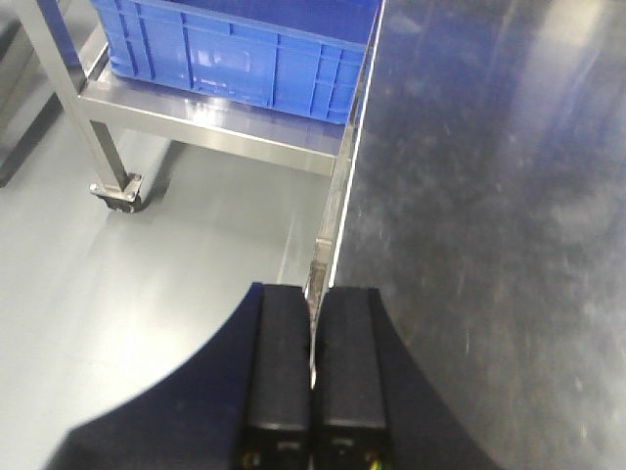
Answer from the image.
Tell me: the point at [475, 433] or the point at [576, 202], which is nearer the camera?
Pretty sure it's the point at [475, 433].
depth of the point at [490, 254]
Its depth is about 24.3 cm.
If I'm looking through this camera, how far away is the point at [44, 259]?
Close to 107.9 cm.
For this image, is the point at [29, 187] less than 62 cm away from the camera?
No
What depth does the camera see the point at [169, 383] at?
About 7.9 cm from the camera.
